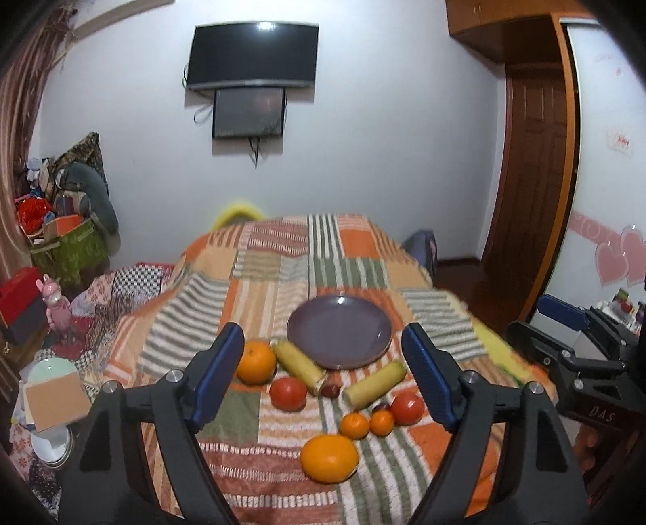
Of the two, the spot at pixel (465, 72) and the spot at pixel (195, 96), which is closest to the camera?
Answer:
The spot at pixel (195, 96)
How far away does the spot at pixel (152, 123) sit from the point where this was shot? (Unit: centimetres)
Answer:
~101.0 centimetres
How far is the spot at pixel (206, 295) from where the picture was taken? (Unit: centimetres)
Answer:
~49.8 centimetres
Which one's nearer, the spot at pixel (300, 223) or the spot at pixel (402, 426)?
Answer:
The spot at pixel (402, 426)
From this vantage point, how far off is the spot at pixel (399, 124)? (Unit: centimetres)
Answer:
~140.7 centimetres
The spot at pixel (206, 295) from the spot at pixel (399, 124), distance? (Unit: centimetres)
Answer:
~153.2 centimetres
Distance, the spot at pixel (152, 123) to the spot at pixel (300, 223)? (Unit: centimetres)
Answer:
~114.6 centimetres
